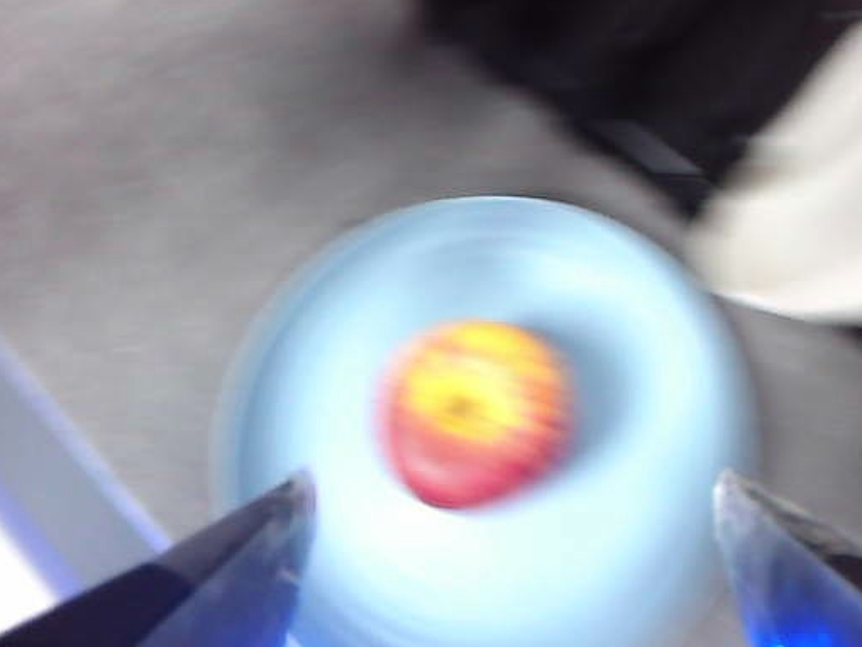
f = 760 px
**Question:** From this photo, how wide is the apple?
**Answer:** Best guess: 0.065 m.

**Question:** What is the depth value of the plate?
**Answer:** Roughly 0.297 m.

